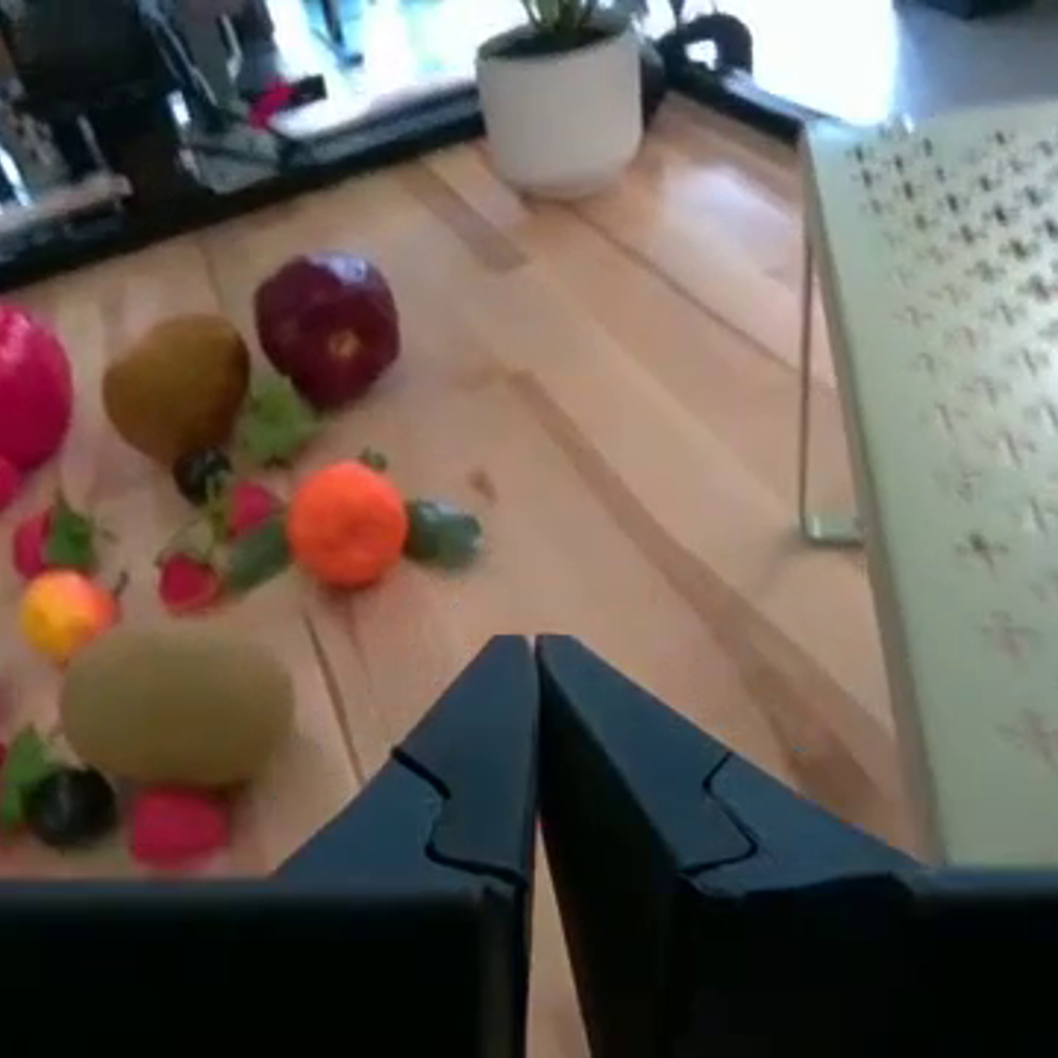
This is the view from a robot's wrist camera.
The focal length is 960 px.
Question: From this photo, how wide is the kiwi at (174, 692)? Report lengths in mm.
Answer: about 46 millimeters

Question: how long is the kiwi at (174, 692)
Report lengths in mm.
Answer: about 69 millimeters

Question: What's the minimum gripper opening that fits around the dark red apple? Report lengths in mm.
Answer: about 65 millimeters

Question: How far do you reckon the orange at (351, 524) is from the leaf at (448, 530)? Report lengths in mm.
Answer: about 41 millimeters

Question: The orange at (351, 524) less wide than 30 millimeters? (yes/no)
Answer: no

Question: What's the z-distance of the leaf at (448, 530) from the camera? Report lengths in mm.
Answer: about 359 millimeters

